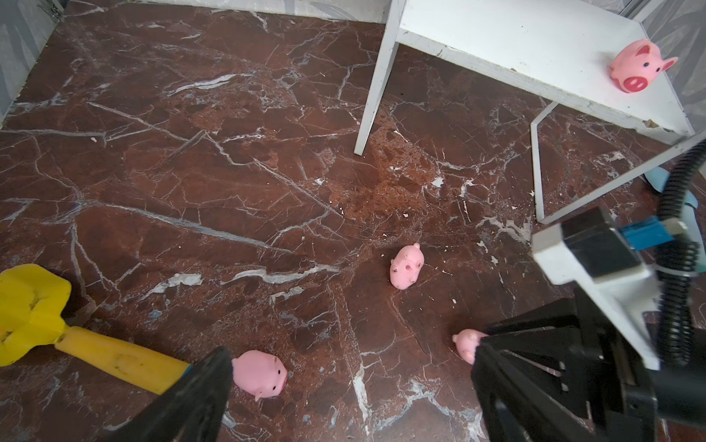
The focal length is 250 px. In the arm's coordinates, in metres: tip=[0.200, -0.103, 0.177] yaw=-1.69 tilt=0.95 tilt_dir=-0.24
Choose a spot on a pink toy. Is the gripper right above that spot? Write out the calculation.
Pink toy: at (258, 369)
Where the gripper would land: (320, 358)
Error right in the image ≈ -0.055 m
Error up in the image ≈ -0.007 m
Image right, in the arm's axes = (cos(yaw), sin(yaw)) = (cos(-1.69), sin(-1.69)) = (-0.119, -0.993)
Image up, in the arm's axes = (-sin(yaw), cos(yaw)) = (0.993, -0.119)
Move = error right × image right + error up × image up = -0.055 × (-0.119, -0.993) + (-0.007) × (0.993, -0.119) = (0.000, 0.055) m
Goal = tip + move = (0.200, -0.103) + (0.000, 0.055) = (0.200, -0.048) m
Distance to move = √(0.000² + 0.055²) = 0.055 m
Lined up (within 0.02 m)? 0.055 ≥ 0.02, so no
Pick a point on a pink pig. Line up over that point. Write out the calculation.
Pink pig: at (408, 263)
Where the gripper would land: (320, 358)
Error right in the image ≈ 0.088 m
Error up in the image ≈ 0.085 m
Image right, in the arm's axes = (cos(yaw), sin(yaw)) = (cos(-1.69), sin(-1.69)) = (-0.119, -0.993)
Image up, in the arm's axes = (-sin(yaw), cos(yaw)) = (0.993, -0.119)
Move = error right × image right + error up × image up = 0.088 × (-0.119, -0.993) + 0.085 × (0.993, -0.119) = (0.074, -0.097) m
Goal = tip + move = (0.200, -0.103) + (0.074, -0.097) = (0.274, -0.200) m
Distance to move = √(0.074² + (-0.097)²) = 0.122 m
Lined up before moving (within 0.02 m)? 0.122 ≥ 0.02, so no
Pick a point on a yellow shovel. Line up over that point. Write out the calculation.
Yellow shovel: at (99, 352)
Where the gripper would land: (320, 358)
Error right in the image ≈ -0.181 m
Error up in the image ≈ 0.007 m
Image right, in the arm's axes = (cos(yaw), sin(yaw)) = (cos(-1.69), sin(-1.69)) = (-0.119, -0.993)
Image up, in the arm's axes = (-sin(yaw), cos(yaw)) = (0.993, -0.119)
Move = error right × image right + error up × image up = -0.181 × (-0.119, -0.993) + 0.007 × (0.993, -0.119) = (0.028, 0.179) m
Goal = tip + move = (0.200, -0.103) + (0.028, 0.179) = (0.228, 0.076) m
Distance to move = √(0.028² + 0.179²) = 0.181 m
Lined up before moving (within 0.02 m)? 0.181 ≥ 0.02, so no
